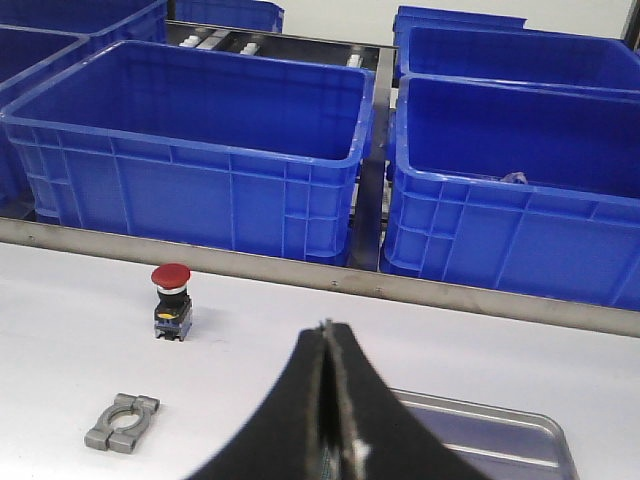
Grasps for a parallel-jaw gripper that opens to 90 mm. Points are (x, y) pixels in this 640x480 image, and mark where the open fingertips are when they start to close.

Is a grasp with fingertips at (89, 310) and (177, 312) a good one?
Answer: No

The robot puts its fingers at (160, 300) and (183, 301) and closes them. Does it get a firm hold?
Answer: No

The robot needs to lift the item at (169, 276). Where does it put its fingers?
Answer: [[142, 301], [202, 295]]

